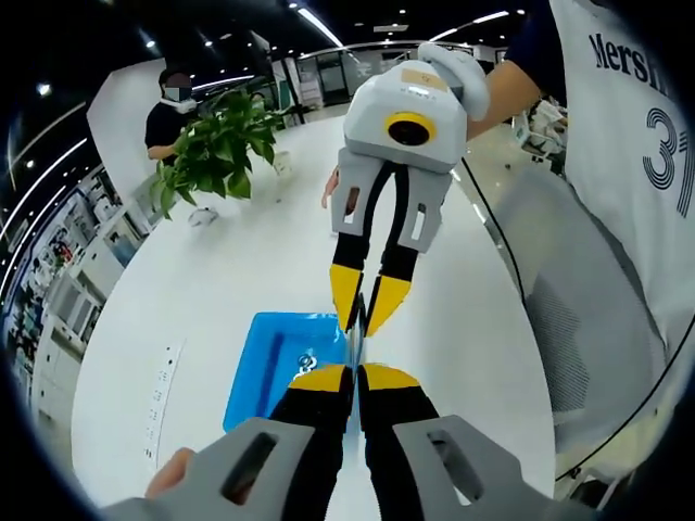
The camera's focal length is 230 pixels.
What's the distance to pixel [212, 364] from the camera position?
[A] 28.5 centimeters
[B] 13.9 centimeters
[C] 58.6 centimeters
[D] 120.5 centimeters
A
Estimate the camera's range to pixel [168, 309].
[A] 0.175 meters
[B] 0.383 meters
B
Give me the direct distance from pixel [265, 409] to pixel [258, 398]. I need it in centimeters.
1.7 centimeters
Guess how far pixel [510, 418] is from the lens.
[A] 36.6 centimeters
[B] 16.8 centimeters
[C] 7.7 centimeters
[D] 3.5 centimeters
B
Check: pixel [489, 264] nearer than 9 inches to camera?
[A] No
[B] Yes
A
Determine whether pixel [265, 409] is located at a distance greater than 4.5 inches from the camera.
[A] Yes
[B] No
A
